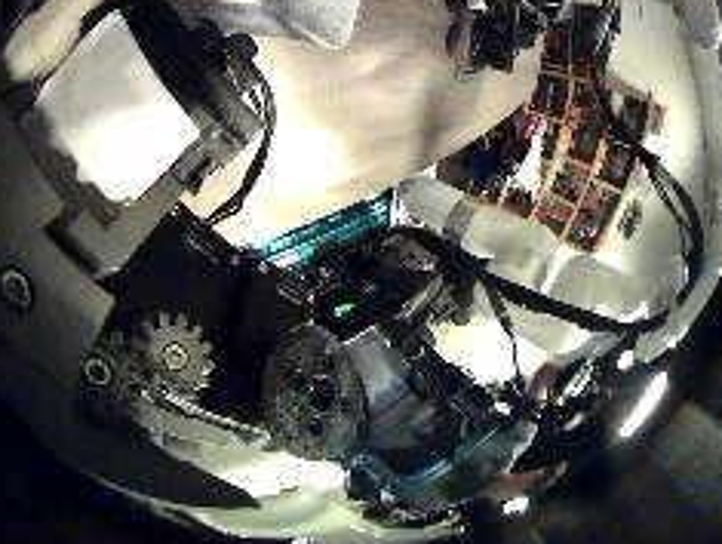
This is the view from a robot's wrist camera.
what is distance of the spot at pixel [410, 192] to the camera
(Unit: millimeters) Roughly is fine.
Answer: 458 millimeters
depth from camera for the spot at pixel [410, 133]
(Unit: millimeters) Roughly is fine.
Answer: 269 millimeters
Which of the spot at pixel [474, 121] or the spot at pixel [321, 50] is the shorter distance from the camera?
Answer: The spot at pixel [321, 50]
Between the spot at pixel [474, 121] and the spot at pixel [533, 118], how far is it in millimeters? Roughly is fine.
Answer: 1440 millimeters
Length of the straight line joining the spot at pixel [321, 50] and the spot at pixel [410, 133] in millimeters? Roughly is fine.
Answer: 173 millimeters
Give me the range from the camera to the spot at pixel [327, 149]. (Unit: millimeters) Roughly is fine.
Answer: 211 millimeters
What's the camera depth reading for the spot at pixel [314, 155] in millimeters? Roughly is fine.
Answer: 209 millimeters
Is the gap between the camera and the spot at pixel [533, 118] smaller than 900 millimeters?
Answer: No
